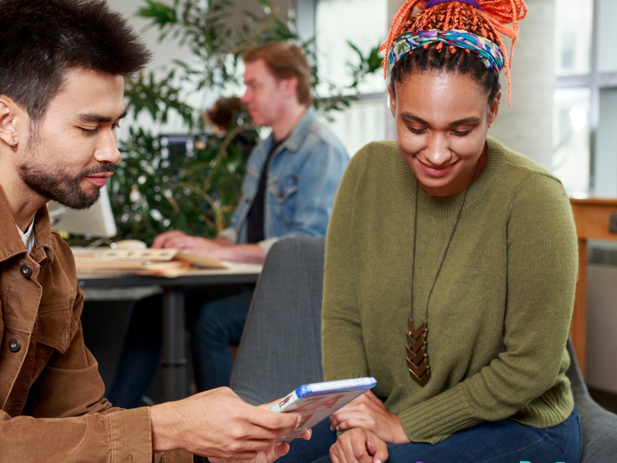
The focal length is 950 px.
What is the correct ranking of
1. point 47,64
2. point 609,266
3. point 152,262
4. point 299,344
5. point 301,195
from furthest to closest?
point 609,266 > point 301,195 > point 152,262 > point 299,344 > point 47,64

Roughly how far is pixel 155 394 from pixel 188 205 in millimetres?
1155

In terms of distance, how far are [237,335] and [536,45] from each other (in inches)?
57.6

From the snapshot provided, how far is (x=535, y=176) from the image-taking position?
1630mm

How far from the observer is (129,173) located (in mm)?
4628

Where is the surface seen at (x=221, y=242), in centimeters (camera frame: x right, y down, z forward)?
(-31, 4, 336)

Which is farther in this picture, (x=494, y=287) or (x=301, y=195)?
(x=301, y=195)

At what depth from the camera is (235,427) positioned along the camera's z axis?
115 centimetres

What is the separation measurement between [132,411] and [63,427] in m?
0.08

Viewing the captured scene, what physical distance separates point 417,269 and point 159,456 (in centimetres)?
62

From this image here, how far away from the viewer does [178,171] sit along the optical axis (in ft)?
15.2

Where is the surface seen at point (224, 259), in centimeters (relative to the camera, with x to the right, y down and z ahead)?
(-27, 9, 307)

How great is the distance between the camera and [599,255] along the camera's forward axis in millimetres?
4344

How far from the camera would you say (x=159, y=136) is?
4.57 meters

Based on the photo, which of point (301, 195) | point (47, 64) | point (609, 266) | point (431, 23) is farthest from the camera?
point (609, 266)

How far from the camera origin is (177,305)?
2.71 m

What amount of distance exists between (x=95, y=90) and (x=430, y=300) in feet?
2.27

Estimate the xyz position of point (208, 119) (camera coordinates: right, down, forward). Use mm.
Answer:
(-490, -549, 4658)

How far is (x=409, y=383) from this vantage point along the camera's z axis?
1662 millimetres

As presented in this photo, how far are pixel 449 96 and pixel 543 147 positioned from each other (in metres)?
1.95

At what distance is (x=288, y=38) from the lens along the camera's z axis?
4.74m

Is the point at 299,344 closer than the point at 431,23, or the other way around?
the point at 431,23

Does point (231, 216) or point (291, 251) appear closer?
point (291, 251)
